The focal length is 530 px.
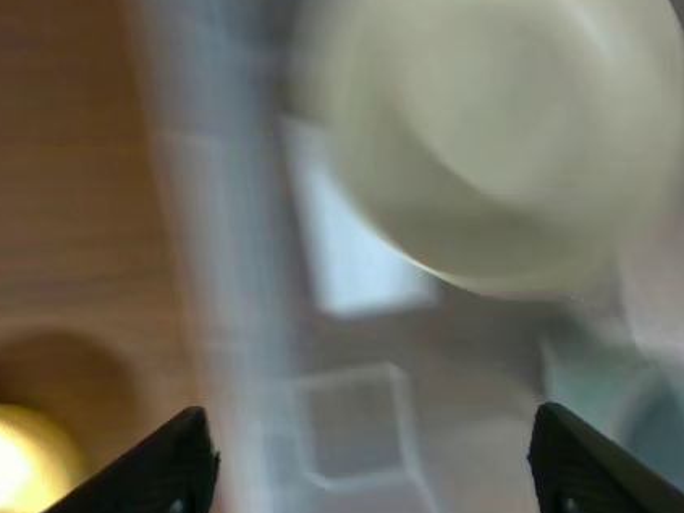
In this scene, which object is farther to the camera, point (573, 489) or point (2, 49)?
point (2, 49)

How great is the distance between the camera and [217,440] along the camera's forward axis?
353mm

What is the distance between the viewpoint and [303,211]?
1.120 feet

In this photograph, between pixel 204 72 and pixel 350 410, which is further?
pixel 350 410

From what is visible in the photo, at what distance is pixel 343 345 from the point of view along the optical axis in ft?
1.149

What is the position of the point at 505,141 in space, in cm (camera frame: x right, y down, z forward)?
(10.1, -7.1, 31.7)

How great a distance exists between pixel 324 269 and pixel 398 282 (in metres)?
0.050

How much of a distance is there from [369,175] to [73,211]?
0.187 metres

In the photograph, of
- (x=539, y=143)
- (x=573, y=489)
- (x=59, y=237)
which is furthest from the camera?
(x=59, y=237)

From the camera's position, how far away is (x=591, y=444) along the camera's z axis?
0.073m

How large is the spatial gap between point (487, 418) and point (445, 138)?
192 mm

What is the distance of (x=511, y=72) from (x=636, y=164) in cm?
9.1

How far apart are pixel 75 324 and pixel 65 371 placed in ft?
0.102

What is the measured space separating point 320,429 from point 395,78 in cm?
23.1

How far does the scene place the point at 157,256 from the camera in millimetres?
341

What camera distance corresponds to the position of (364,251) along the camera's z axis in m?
0.344

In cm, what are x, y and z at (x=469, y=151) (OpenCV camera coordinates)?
(7.9, -6.5, 31.8)

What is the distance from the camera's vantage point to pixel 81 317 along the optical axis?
13.51 inches

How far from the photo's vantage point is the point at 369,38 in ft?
1.002

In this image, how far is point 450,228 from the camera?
0.307 metres

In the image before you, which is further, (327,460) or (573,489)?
(327,460)

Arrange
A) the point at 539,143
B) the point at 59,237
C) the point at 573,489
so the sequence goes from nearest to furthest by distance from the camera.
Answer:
the point at 573,489 < the point at 539,143 < the point at 59,237

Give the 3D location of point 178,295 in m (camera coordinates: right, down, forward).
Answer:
(-0.104, 0.025, 0.344)
